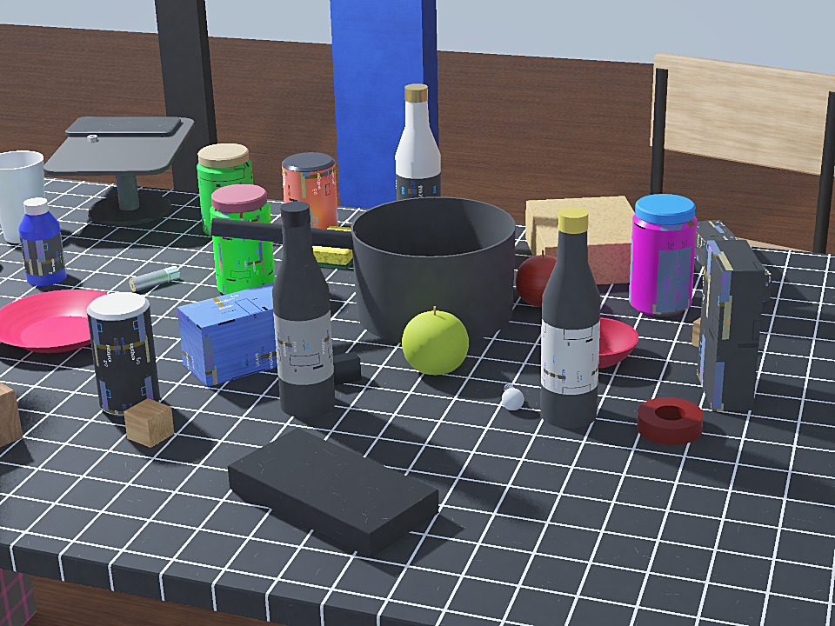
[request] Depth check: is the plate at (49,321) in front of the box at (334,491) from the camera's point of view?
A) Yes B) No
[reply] B) No
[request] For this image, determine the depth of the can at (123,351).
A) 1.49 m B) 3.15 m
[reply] A) 1.49 m
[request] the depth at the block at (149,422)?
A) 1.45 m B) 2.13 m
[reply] A) 1.45 m
